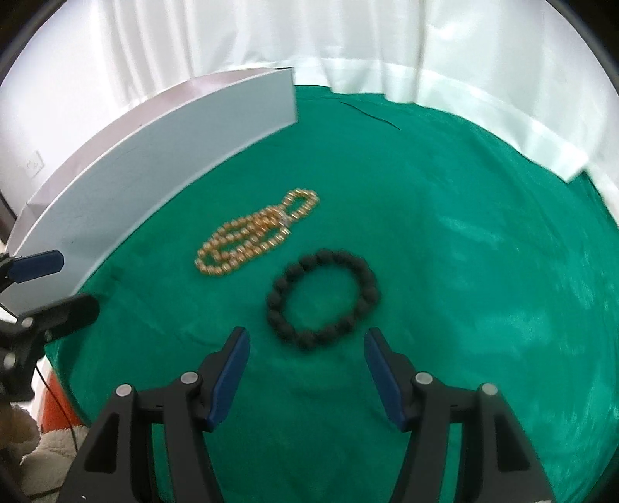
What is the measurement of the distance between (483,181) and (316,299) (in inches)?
10.00

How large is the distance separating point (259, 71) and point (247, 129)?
10.8cm

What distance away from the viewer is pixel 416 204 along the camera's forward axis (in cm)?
19.6

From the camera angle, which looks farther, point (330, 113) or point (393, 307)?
point (330, 113)

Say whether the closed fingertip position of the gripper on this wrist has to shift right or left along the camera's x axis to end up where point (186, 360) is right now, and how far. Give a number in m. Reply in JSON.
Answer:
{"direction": "left", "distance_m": 0.077}

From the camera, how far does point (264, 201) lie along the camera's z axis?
214 mm

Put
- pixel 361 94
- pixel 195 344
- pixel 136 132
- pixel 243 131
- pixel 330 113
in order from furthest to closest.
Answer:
pixel 361 94, pixel 330 113, pixel 243 131, pixel 136 132, pixel 195 344

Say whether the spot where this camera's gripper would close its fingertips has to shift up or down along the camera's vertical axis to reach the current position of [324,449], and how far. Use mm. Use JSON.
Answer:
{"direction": "down", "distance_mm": 59}

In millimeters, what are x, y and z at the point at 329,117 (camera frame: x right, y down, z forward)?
(36, -243, 332)

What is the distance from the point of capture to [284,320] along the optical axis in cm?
13.9

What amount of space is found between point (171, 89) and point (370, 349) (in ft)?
1.91

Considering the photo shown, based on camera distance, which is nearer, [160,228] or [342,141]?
[160,228]

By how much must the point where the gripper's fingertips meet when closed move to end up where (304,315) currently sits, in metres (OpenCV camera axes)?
(-0.003, -0.006, 0.014)

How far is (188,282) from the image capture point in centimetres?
16.4

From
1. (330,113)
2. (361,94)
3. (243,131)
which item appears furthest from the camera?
(361,94)

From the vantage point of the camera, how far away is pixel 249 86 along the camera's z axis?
0.738 ft

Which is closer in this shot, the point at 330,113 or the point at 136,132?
the point at 136,132

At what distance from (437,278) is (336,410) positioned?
0.368 ft

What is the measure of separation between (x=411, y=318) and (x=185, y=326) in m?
0.15

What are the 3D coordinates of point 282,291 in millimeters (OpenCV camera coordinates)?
(-15, 17, 151)

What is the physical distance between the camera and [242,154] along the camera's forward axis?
0.897 feet

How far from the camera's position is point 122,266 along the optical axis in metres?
0.18

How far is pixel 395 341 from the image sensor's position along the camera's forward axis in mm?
129

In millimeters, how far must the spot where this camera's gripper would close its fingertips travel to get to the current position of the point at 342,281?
44

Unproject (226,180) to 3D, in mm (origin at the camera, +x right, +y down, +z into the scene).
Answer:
(-89, -94, 240)

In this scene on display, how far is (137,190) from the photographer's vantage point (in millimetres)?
192

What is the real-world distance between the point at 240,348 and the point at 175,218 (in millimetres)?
177
